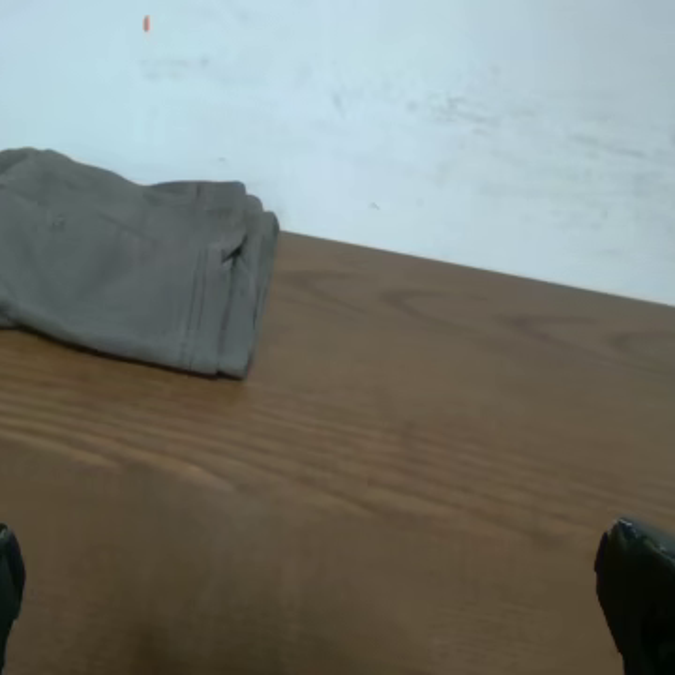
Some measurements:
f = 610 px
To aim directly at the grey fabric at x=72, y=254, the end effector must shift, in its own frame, down.
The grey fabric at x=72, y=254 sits 38.8 cm from the gripper's fingertips.
